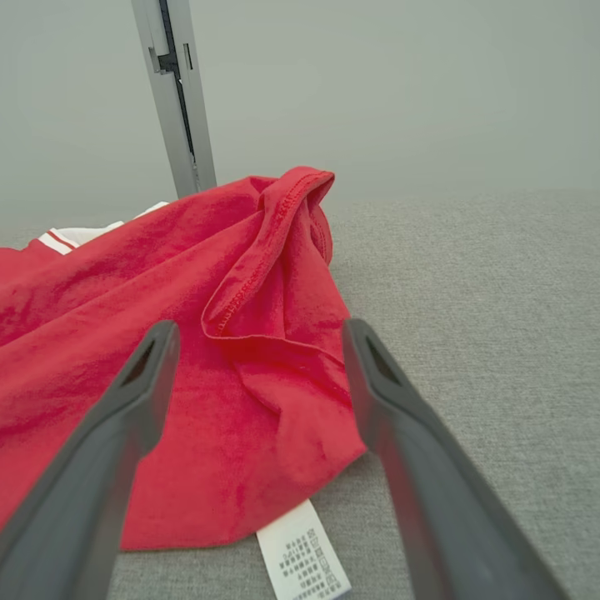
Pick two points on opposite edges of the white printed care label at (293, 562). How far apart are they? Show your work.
Actual size ~ 2.5 cm
Endpoints: (268, 575), (331, 544)
Size in the image = sqrt((331 - 268)**2 + (575 - 544)**2) = 70 px
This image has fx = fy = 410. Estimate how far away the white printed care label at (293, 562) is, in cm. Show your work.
Distance from the camera = focal length * actual size / size in the image = 410 * 2.5 / 70 = 14.6 cm
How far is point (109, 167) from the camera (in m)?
0.72
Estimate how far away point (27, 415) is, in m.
0.20
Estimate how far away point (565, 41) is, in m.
0.53
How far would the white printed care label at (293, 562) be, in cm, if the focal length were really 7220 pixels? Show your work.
Distance from the camera = focal length * actual size / size in the image = 7220 * 2.5 / 70 = 257.9 cm
